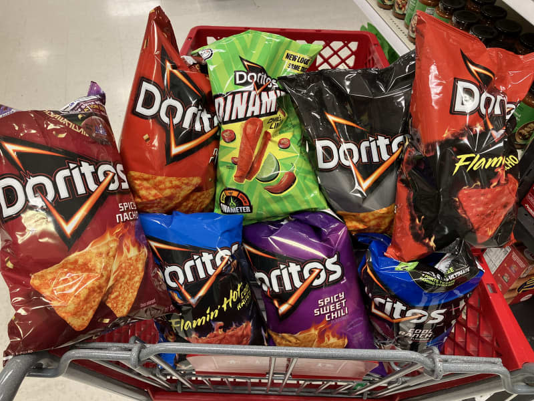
Of the two, the green doritos dinamita bag at (260, 127) and the red shopping cart basket at (330, 42), the farther is the red shopping cart basket.
Straight-line distance, the red and black flamin' hot doritos bag at (169, 127) to the purple doritos spicy sweet chili bag at (308, 281): 29.9 centimetres.
